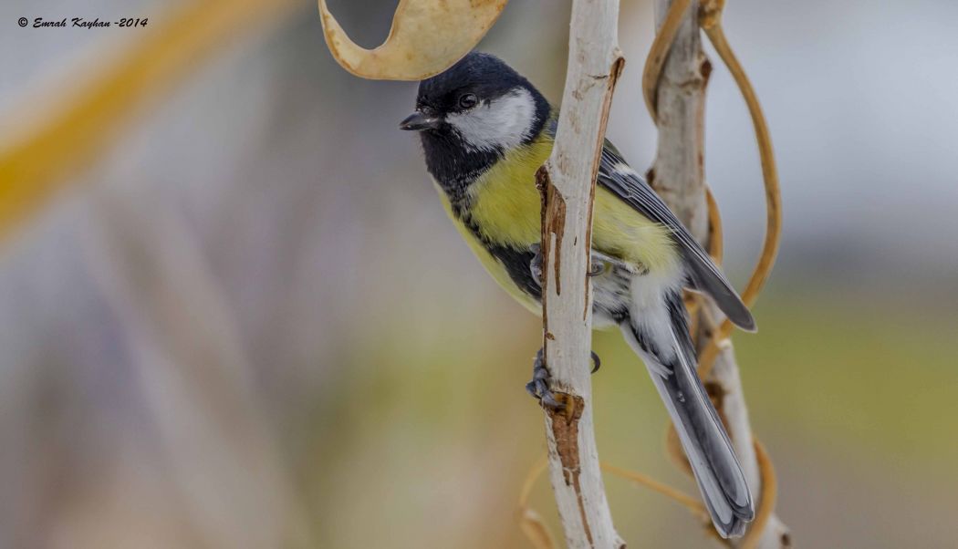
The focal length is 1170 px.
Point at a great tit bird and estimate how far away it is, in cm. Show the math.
Pixel: (626, 248)
Edge pixels: (442, 76), (752, 516)
Apparent span = sqrt((752 - 442)**2 + (516 - 76)**2) = 538 px
Physical span ~ 12.8 cm
Distance = focal length * physical span / apparent span = 1170 * 12.8 / 538 = 27.8 cm
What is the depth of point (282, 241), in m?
0.354
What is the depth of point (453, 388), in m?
0.359
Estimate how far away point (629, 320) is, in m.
0.286
